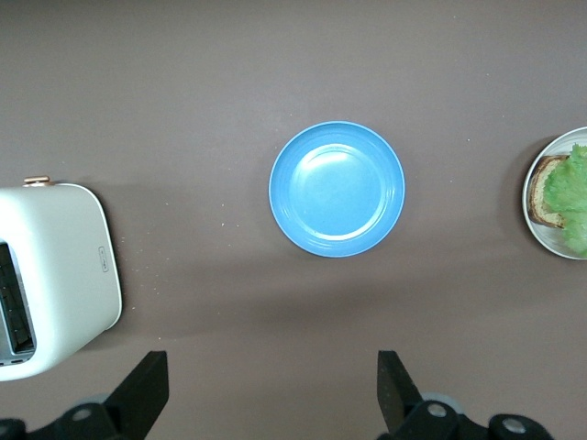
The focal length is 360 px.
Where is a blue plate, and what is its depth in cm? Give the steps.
Location: (336, 187)
Endpoints: (288, 238), (385, 140)
Span in the image = √((385 − 288)² + (238 − 140)²) = 138 px
Actual span ≈ 20.0 cm
Depth = focal length × actual span ÷ span in the image = 360 × 20.0 ÷ 138 = 52.2 cm
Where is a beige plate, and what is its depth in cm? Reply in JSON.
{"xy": [548, 236], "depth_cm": 54.0}
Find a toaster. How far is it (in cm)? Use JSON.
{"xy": [56, 275], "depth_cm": 41.1}
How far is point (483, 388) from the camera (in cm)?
58.3
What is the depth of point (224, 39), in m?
0.514
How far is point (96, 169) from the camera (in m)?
0.535
